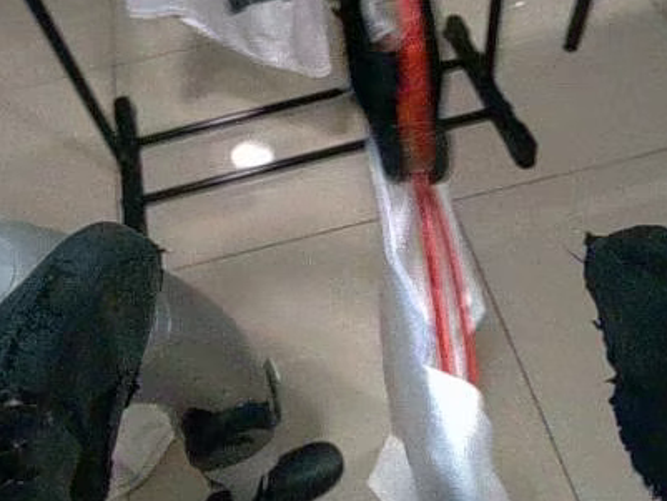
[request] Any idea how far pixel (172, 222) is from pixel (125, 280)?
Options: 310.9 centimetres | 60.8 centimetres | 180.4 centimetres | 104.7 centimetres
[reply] 104.7 centimetres
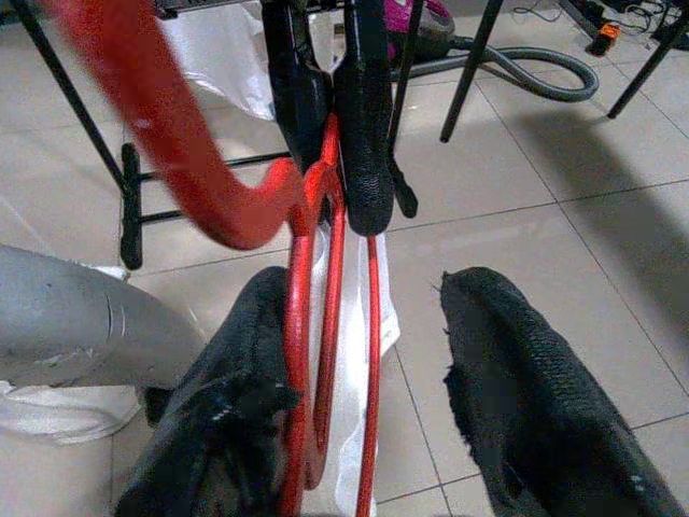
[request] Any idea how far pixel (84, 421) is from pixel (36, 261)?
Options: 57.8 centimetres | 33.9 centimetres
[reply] 57.8 centimetres
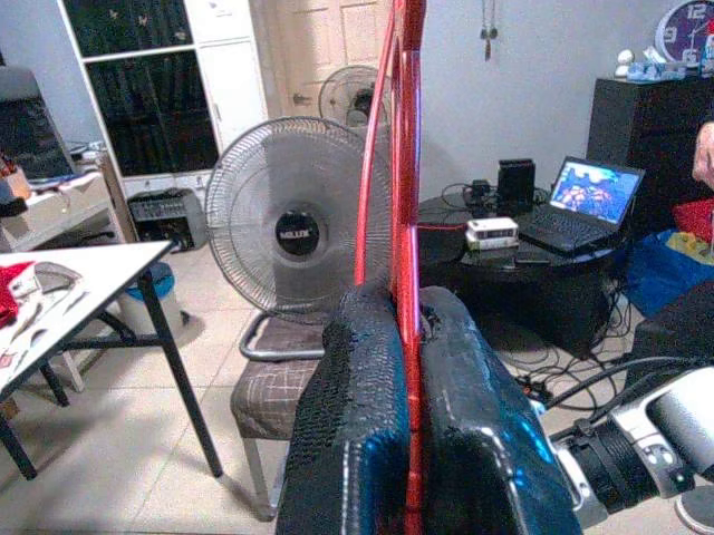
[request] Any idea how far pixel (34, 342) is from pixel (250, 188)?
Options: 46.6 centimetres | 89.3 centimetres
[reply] 46.6 centimetres
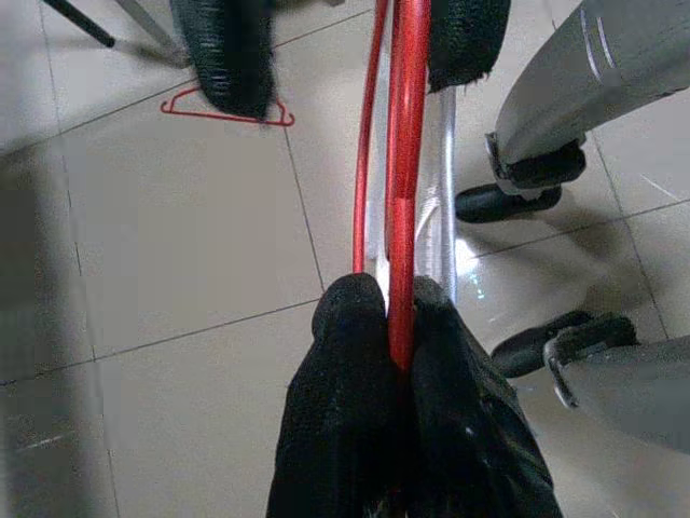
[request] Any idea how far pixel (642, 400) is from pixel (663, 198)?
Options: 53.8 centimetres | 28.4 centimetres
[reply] 53.8 centimetres
